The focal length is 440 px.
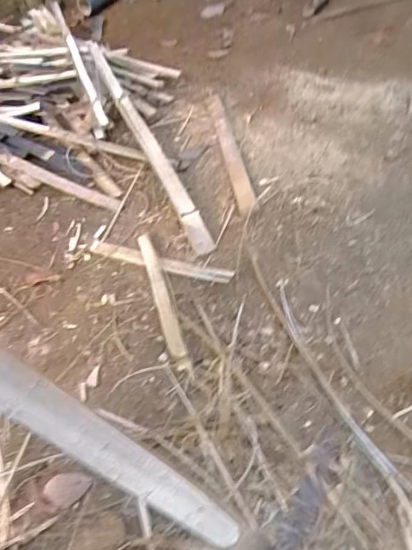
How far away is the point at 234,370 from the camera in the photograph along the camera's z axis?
71.7cm

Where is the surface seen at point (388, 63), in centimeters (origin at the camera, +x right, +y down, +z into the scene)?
(54.5, -63.1, 131.8)

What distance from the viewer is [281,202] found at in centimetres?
97.2

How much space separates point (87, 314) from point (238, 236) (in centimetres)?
34.1

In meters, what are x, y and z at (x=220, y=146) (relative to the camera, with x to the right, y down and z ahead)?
(0.038, -0.328, 1.130)

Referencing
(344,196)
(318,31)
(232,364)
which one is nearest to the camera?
(232,364)

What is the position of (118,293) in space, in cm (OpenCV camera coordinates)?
(-16.8, 3.6, 85.1)

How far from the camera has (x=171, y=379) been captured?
715 mm

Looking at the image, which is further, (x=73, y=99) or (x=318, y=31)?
(x=318, y=31)

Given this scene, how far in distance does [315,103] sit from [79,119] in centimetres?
65.7

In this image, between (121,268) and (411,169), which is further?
(411,169)

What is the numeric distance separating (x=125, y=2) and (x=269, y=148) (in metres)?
1.175

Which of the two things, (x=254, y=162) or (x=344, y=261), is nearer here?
(x=344, y=261)

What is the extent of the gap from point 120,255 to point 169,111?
57.1 centimetres

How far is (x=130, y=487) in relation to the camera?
237mm

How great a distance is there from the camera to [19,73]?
1.346 meters

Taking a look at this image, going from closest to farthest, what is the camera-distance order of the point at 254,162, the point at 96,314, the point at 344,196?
the point at 96,314
the point at 344,196
the point at 254,162

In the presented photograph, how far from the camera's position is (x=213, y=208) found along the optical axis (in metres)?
0.983

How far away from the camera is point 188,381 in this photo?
70.0cm

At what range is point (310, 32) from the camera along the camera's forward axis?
1.514m

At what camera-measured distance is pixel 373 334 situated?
740 millimetres

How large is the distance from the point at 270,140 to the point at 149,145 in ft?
1.000

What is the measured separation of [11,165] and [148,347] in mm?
675
